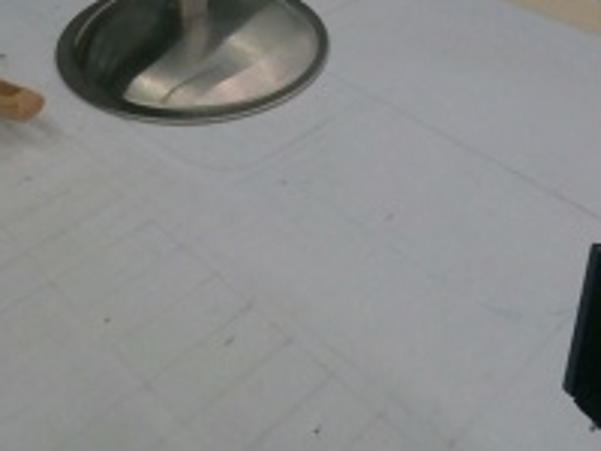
depth difference (the spot at pixel 193,130 farther than the spot at pixel 539,446): 9.6 cm
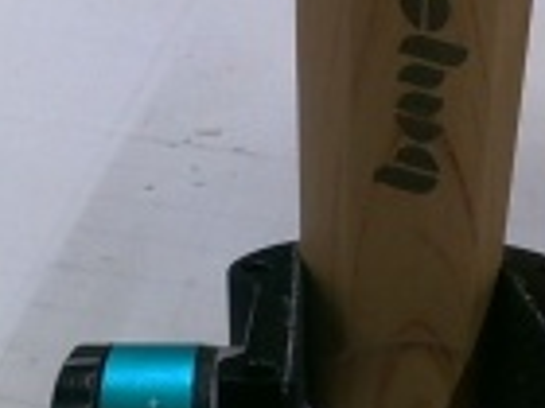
depth difference (the spot at pixel 181,273 farther than the spot at pixel 472,340): 21.5 cm
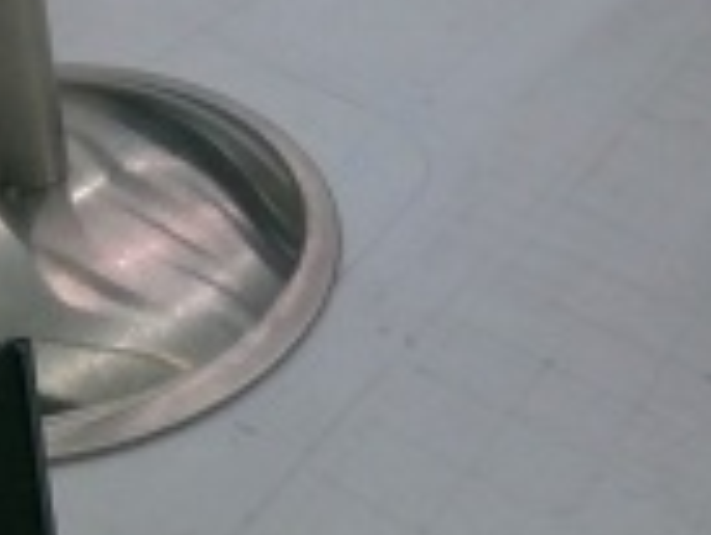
depth difference (the spot at pixel 381,324 farther than the spot at pixel 360,532): 4.6 cm
